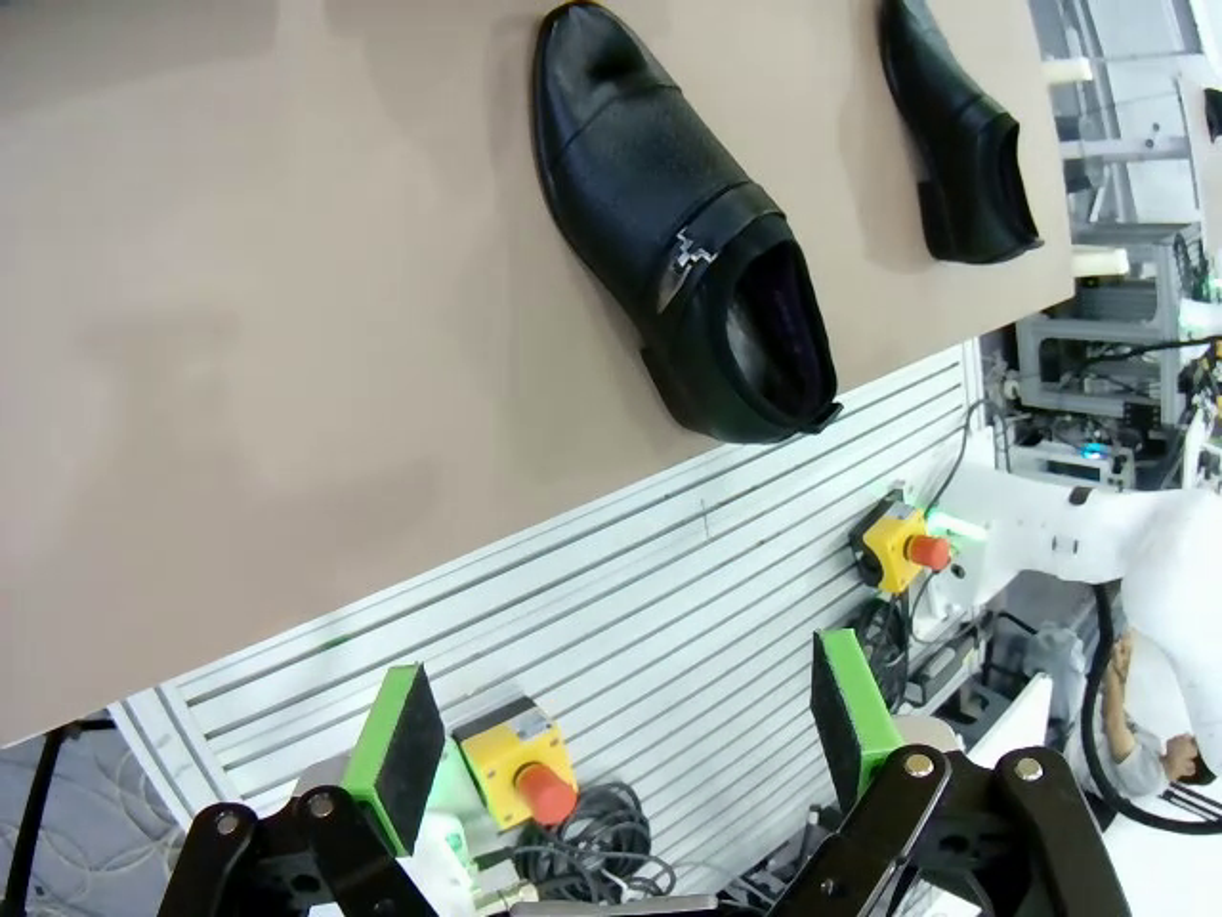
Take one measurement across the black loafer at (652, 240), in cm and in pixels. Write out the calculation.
True span ≈ 9.7 cm
Edges: (596, 275), (750, 181)
Span in the image = √((750 - 596)² + (275 - 181)²) = 180 px
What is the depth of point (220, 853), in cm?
8.0
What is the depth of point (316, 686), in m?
0.467
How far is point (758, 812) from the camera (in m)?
0.774
